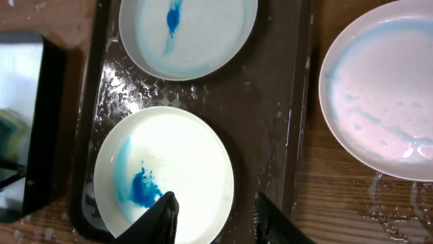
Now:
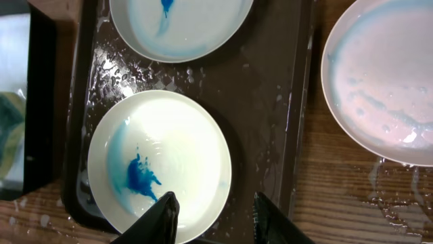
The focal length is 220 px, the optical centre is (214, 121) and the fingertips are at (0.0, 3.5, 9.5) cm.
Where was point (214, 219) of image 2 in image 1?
[217, 233]
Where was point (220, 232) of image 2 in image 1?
out of view
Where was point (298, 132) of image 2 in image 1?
[298, 147]
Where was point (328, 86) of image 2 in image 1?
[326, 103]
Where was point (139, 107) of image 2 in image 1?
[145, 122]
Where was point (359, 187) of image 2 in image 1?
[359, 201]
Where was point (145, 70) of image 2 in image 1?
[151, 87]
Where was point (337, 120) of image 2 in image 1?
[336, 136]
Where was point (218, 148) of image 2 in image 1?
[221, 162]
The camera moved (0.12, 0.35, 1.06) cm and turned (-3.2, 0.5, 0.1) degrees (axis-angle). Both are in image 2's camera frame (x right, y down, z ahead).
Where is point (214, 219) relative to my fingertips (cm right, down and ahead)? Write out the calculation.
Match in image 1: (217, 233)
Lens distortion: small
Without the rotation = (217, 233) rotated by (3.2, -0.5, -0.1) degrees = (215, 218)
Parallax in x = 215 − 214 = 1 px, too small to triangulate
Estimated depth ≈ 24.5 cm
Right of the camera = (x − centre x) × depth / focal length = (214 − 214) × 24.5 / 220 = 0.0 cm
Down from the camera = (y − centre y) × depth / focal length = (219 − 121) × 24.5 / 220 = 10.9 cm
From the fingertips = (right, down, depth) − fingertips = (0.0, 10.9, 24.5) − (0.0, 3.5, 9.5) = (0.0, 7.4, 15.0) cm
Would the fingertips close on that exact spot? no
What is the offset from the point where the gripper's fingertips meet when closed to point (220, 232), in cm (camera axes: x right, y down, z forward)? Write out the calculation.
Match in image 1: out of view, so can't triangulate
Estimated depth ≈ 26.1 cm
Right of the camera ≈ 0.8 cm
Down from the camera ≈ 13.3 cm
From the fingertips = (right, down, depth) − fingertips = (0.8, 13.3, 26.1) − (0.0, 3.5, 9.5) = (0.8, 9.8, 16.6) cm
Would the fingertips close on that exact spot? no
